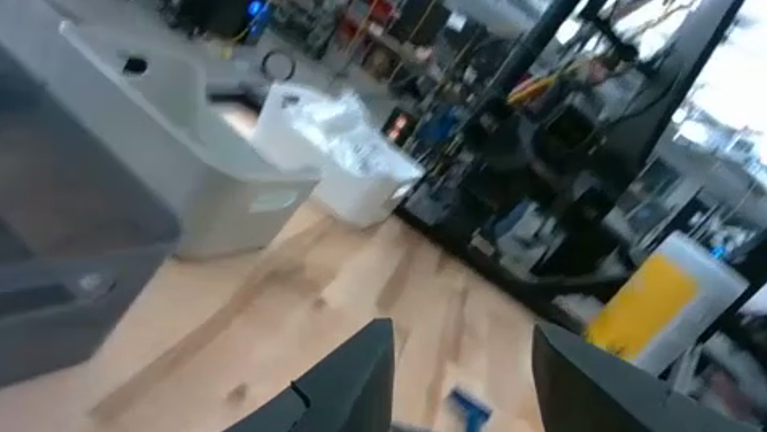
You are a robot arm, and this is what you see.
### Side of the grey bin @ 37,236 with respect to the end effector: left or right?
Left.

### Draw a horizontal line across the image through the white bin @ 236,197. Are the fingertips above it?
No.

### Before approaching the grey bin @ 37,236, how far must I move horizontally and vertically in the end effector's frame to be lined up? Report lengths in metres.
0.24 m to the left, then 0.04 m down.

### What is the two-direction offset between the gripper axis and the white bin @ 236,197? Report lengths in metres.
0.14 m to the left, then 0.04 m down.

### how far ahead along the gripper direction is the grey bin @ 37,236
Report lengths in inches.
8 in.

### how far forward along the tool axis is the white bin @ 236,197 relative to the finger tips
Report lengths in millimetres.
277 mm.

